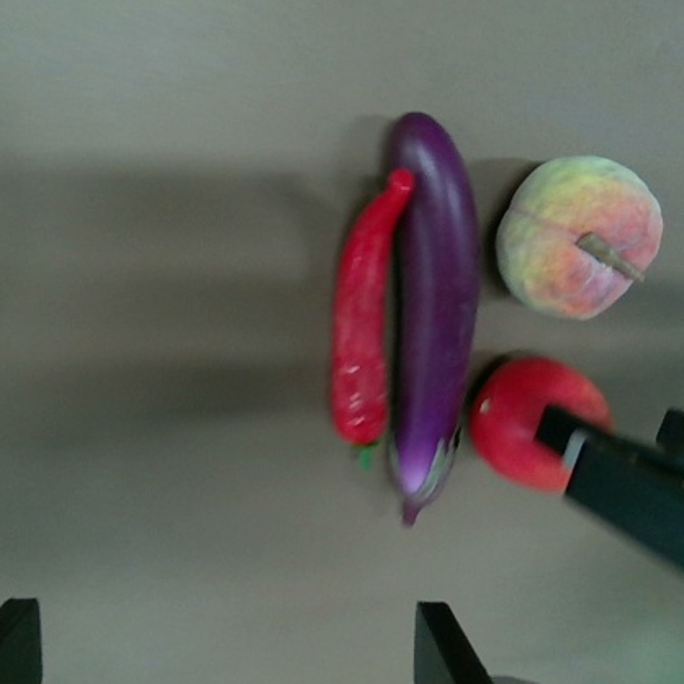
The eggplant @ (437, 236) lies roughly 223 millimeters from the fingertips.
The red fruit @ (511, 401) lies roughly 252 millimeters from the fingertips.
The peach @ (580, 229) lies roughly 241 millimeters from the fingertips.
